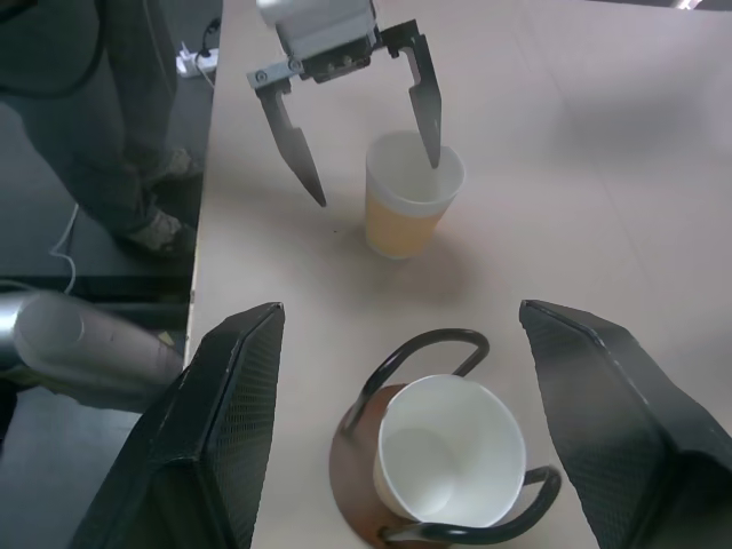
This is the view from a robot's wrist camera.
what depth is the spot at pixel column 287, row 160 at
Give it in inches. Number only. 10.9
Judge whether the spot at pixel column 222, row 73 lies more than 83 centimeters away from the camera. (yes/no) No
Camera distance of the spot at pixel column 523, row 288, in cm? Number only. 37.4
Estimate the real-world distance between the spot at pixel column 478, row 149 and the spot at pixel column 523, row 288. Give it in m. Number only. 0.157
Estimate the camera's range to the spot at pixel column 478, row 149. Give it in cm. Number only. 45.0
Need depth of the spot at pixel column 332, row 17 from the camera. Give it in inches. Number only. 7.8
